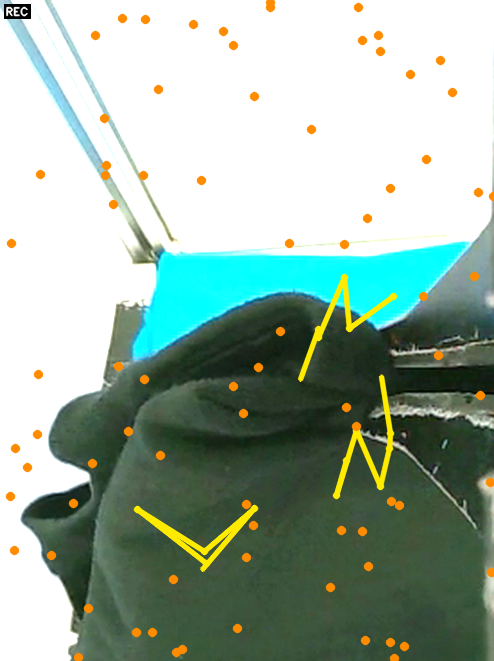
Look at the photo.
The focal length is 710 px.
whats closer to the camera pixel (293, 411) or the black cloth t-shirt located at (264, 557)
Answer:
It looks like pixel (293, 411) is nearer.
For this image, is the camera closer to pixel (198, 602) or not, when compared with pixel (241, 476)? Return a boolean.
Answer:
false
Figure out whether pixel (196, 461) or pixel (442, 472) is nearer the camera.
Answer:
It looks like pixel (442, 472) is nearer.
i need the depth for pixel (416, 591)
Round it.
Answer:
Close to 20 cm.
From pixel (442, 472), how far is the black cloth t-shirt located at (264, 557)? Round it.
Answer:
~10 cm
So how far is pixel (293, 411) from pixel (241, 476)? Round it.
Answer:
roughly 2 cm
